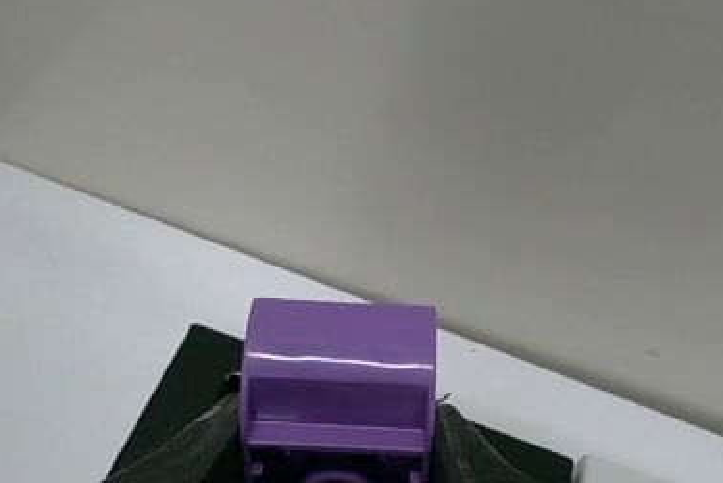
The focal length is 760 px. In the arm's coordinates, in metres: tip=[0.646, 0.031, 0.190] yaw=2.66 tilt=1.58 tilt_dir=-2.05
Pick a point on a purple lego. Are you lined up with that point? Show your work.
Purple lego: at (339, 376)
Where the gripper would land if it went straight down: (336, 420)
Error right in the image: about -0.004 m
Error up in the image: about -0.009 m, ignoring height (the point only appears above the landing spot because of the viewpoint)
Image right, in the arm's axes = (cos(yaw), sin(yaw)) = (cos(2.66), sin(2.66)) = (-0.886, 0.463)
Image up, in the arm's axes = (-sin(yaw), cos(yaw)) = (-0.463, -0.886)
Move = error right * image right + error up * image up = -0.004 * (-0.886, 0.463) + (-0.009) * (-0.463, -0.886) = (0.008, 0.006) m
New position = tip + move = (0.646, 0.031) + (0.008, 0.006) = (0.654, 0.037) m
Distance to move = sqrt(0.008^2 + 0.006^2) = 0.010 m
Lined up (within 0.02 m)? 0.010 < 0.02, so yes
